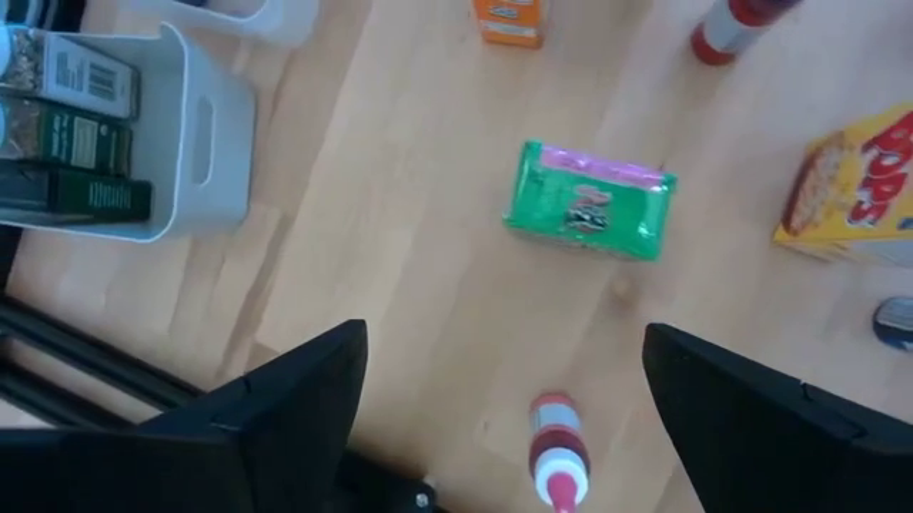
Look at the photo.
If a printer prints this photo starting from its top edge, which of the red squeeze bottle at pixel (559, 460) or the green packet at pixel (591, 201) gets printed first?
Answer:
the green packet
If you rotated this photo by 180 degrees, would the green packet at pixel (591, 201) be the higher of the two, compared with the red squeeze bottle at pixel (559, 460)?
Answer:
no
